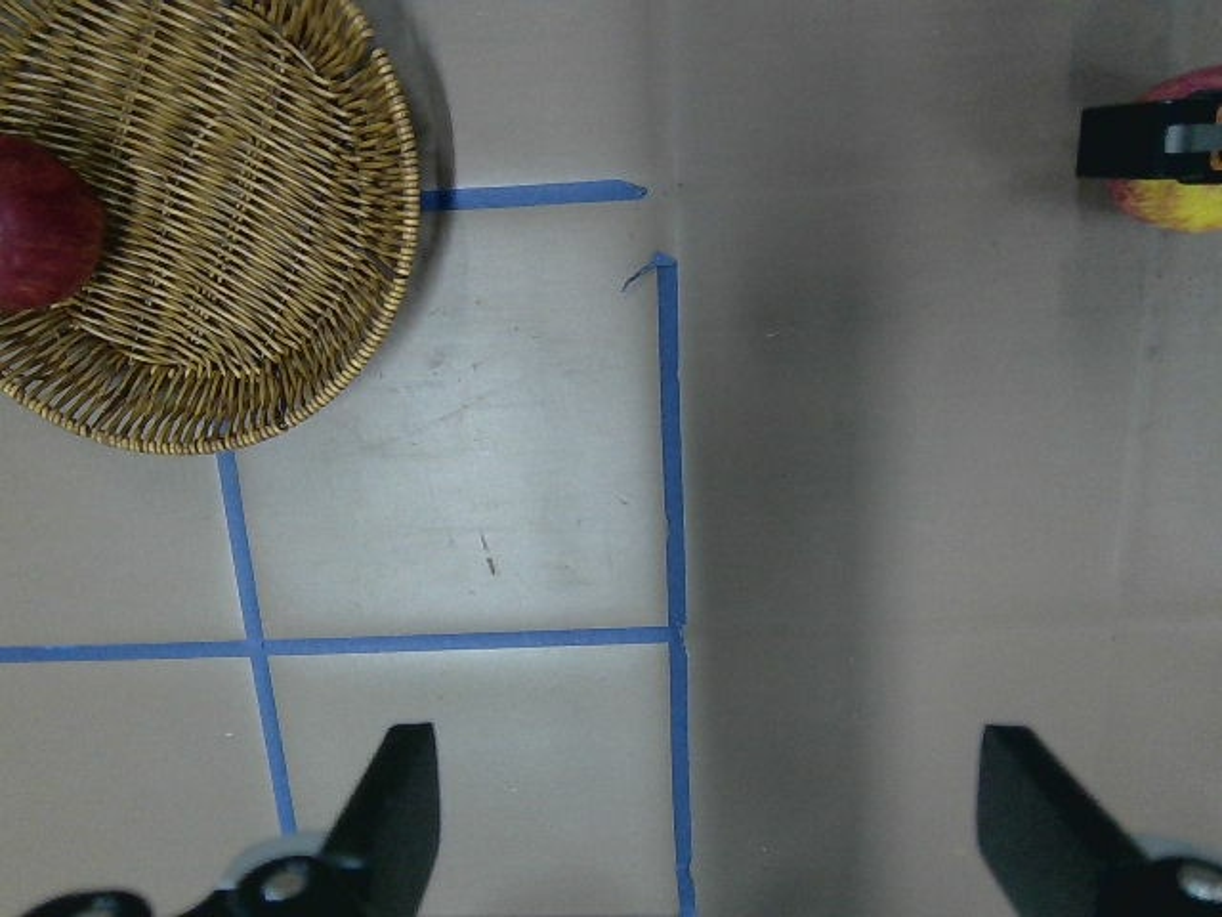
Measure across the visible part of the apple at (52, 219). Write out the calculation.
Physical span ≈ 6.5 cm
Opposite edges: (52, 153), (52, 302)
Span in the image = 302 - 153 = 149 px
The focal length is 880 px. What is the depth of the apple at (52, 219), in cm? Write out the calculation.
Distance = focal length · physical span / span in the image = 880 · 6.5 / 149 = 38.4 cm
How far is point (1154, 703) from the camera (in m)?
0.492
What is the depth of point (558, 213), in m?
0.429
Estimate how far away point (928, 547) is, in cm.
47.0
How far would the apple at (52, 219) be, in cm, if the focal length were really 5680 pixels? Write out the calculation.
Distance = focal length · physical span / span in the image = 5680 · 6.5 / 149 = 247.8 cm
